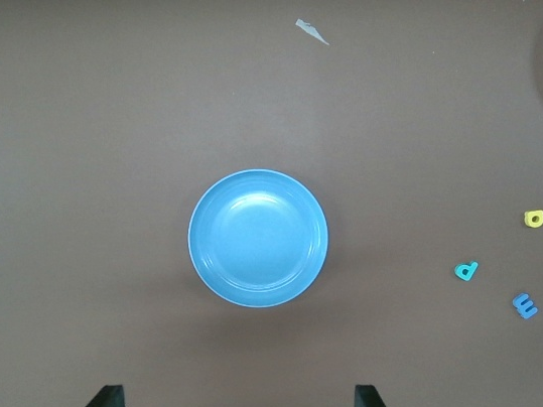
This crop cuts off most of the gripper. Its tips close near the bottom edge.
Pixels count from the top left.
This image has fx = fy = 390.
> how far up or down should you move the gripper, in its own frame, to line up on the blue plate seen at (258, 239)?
The gripper should go 0.037 m up.
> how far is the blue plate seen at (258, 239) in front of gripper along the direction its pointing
The blue plate seen at (258, 239): 0.409 m.
